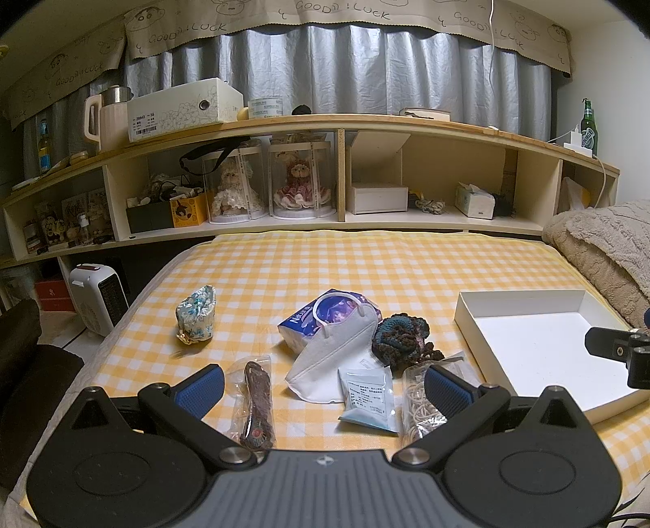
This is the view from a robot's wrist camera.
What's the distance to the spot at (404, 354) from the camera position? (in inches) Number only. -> 14.7
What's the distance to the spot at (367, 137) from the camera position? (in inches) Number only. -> 29.5
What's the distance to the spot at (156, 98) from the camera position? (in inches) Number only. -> 21.7
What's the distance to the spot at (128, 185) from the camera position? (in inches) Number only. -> 31.3
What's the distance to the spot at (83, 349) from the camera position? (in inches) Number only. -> 27.9
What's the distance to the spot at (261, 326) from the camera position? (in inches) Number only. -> 18.2
